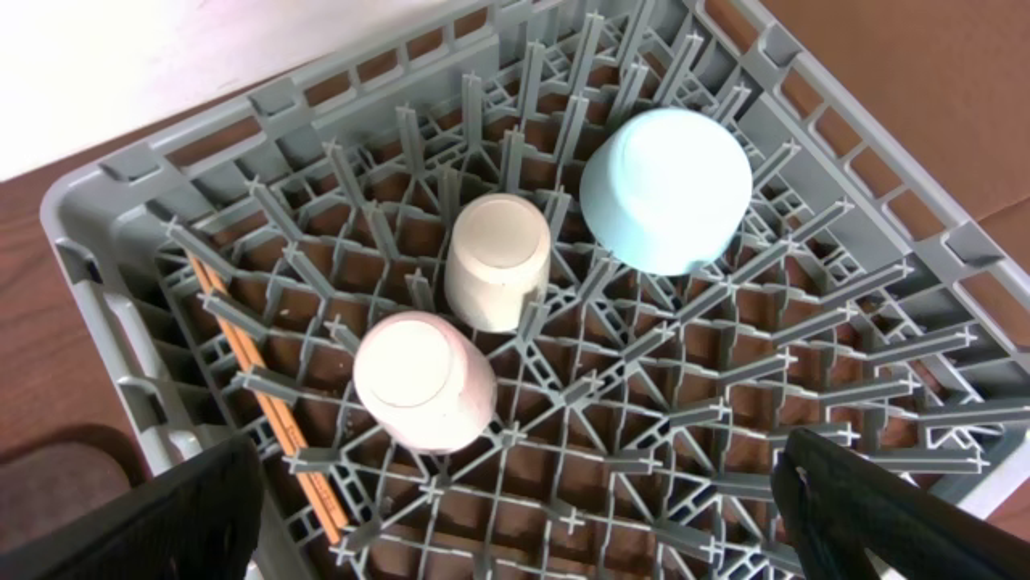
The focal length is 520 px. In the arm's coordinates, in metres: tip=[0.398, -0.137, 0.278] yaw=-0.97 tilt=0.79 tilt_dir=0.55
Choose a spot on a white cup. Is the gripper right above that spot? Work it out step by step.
White cup: pixel (499, 255)
Where the gripper would land: (489, 484)
Gap right in the picture ≈ 0.002 m
Gap up in the picture ≈ 0.123 m
Picture right, in the arm's axes = (cos(yaw), sin(yaw)) = (cos(-0.97), sin(-0.97)) = (0.565, -0.825)
Picture up, in the arm's axes = (-sin(yaw), cos(yaw)) = (0.825, 0.565)
Move = gap right × picture right + gap up × picture up = 0.002 × (0.565, -0.825) + 0.123 × (0.825, 0.565) = (0.103, 0.068) m
New position = tip + move = (0.398, -0.137) + (0.103, 0.068) = (0.501, -0.069) m
Distance to move = √(0.103² + 0.068²) = 0.123 m
Lined up (within 0.02 m)? 0.123 ≥ 0.02, so no
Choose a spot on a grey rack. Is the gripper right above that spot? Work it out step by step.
Grey rack: pixel (828, 332)
Where the gripper would land: (489, 484)
Gap right in the picture ≈ 0.252 m
Gap up in the picture ≈ 0.108 m
Picture right, in the arm's axes = (cos(yaw), sin(yaw)) = (cos(-0.97), sin(-0.97)) = (0.565, -0.825)
Picture up, in the arm's axes = (-sin(yaw), cos(yaw)) = (0.825, 0.565)
Move = gap right × picture right + gap up × picture up = 0.252 × (0.565, -0.825) + 0.108 × (0.825, 0.565) = (0.231, -0.147) m
New position = tip + move = (0.398, -0.137) + (0.231, -0.147) = (0.629, -0.284) m
Distance to move = √(0.231² + (-0.147)²) = 0.274 m
Lined up (within 0.02 m)? 0.274 ≥ 0.02, so no
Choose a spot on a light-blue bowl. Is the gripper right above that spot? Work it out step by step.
Light-blue bowl: pixel (667, 174)
Where the gripper would land: (489, 484)
Gap right in the picture ≈ 0.109 m
Gap up in the picture ≈ 0.188 m
Picture right, in the arm's axes = (cos(yaw), sin(yaw)) = (cos(-0.97), sin(-0.97)) = (0.565, -0.825)
Picture up, in the arm's axes = (-sin(yaw), cos(yaw)) = (0.825, 0.565)
Move = gap right × picture right + gap up × picture up = 0.109 × (0.565, -0.825) + 0.188 × (0.825, 0.565) = (0.217, 0.016) m
New position = tip + move = (0.398, -0.137) + (0.217, 0.016) = (0.615, -0.121) m
Distance to move = √(0.217² + 0.016²) = 0.218 m
Lined up (within 0.02 m)? 0.218 ≥ 0.02, so no
